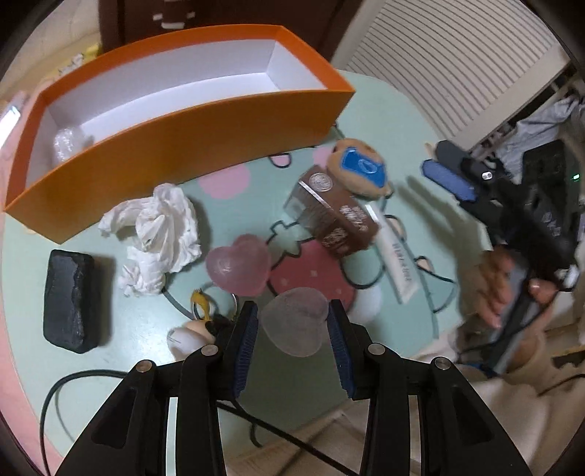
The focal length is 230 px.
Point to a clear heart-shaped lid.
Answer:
(294,326)

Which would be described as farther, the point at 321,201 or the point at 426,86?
the point at 426,86

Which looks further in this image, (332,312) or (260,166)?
(260,166)

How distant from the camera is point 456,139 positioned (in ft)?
1.317

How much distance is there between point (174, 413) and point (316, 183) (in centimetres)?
17.2

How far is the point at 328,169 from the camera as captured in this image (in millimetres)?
167

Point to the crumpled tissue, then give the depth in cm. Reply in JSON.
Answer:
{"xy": [157, 234], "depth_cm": 10.7}

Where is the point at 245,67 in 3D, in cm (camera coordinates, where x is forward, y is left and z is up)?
(18.3, 5.1, 19.9)

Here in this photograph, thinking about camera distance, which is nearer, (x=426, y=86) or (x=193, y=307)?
(x=193, y=307)

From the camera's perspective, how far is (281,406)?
12.3cm

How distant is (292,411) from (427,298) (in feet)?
0.508

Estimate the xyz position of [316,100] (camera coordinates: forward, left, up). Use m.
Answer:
(0.127, -0.016, 0.100)

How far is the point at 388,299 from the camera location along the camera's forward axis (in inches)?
6.67

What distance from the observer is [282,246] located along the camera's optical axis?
0.510 feet

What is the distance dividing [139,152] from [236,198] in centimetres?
7.8

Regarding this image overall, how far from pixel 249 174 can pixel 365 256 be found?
113 millimetres

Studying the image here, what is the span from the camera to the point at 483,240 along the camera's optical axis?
252 millimetres

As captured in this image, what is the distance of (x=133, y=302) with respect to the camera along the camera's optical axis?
11.5 centimetres

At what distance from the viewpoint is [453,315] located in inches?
7.43
